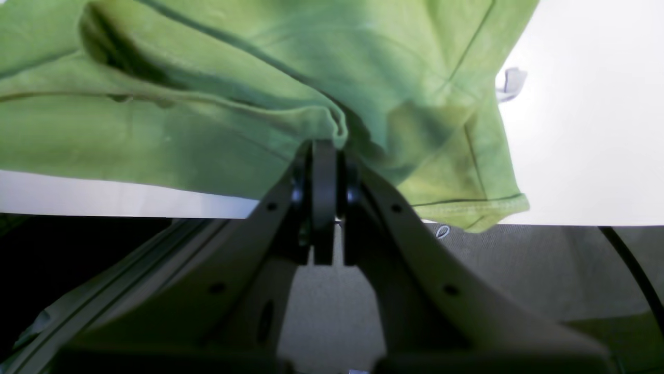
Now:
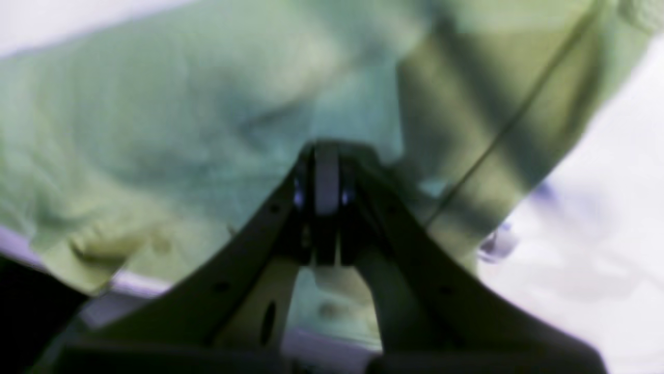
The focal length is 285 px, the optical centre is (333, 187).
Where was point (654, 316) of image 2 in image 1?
[576, 143]
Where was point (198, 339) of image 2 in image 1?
on the gripper
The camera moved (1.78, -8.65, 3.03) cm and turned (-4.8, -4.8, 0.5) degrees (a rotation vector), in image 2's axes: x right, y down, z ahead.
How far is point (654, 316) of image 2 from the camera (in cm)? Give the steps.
Same point in image 1: (576, 143)
Lens distortion: too large to triangulate
Depth by eye: about 10.7 cm
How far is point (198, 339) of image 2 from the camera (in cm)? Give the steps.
Same point in image 1: it moves with the camera, so can't triangulate
Depth by eye: about 4.7 cm
